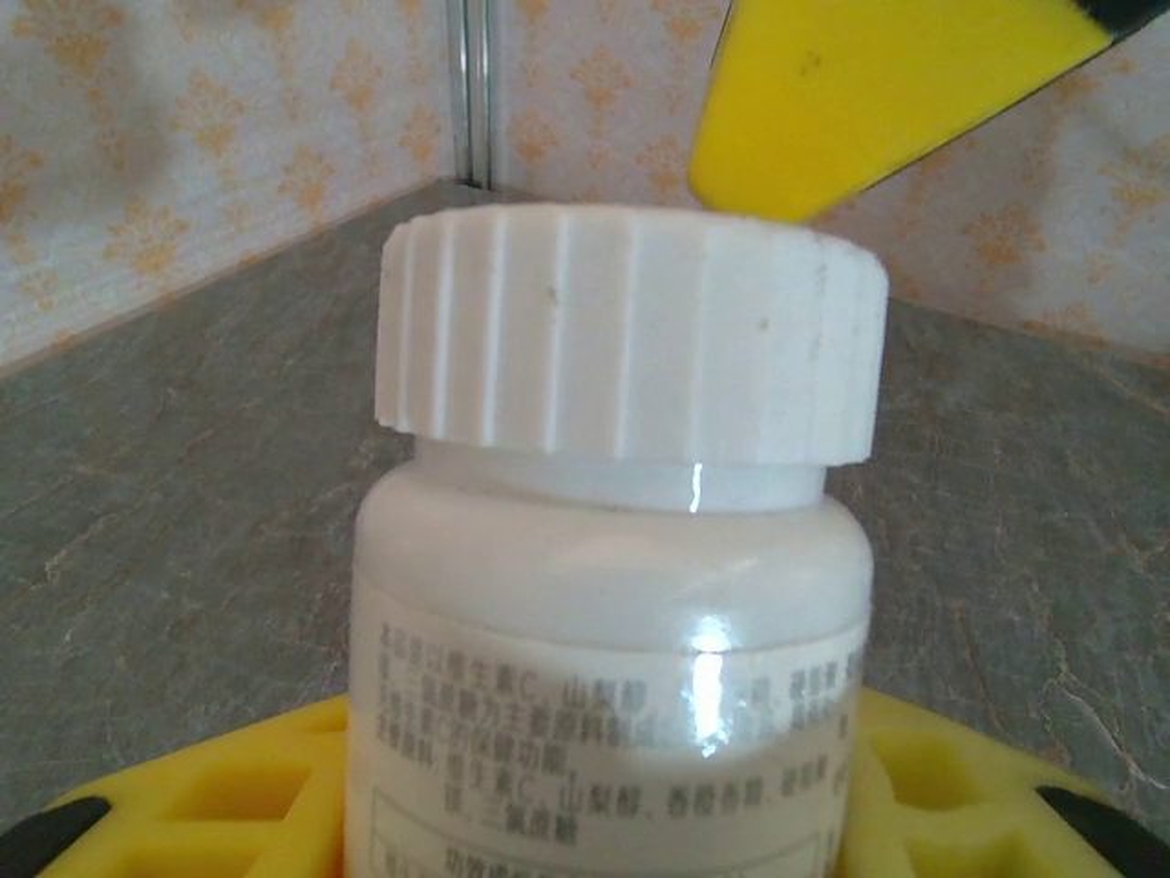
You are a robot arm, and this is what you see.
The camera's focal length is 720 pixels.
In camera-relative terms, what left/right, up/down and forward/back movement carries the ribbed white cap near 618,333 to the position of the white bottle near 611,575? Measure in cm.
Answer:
0.1 cm to the left, 1.8 cm down, 0.0 cm back
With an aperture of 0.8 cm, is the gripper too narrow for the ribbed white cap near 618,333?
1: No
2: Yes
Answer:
2
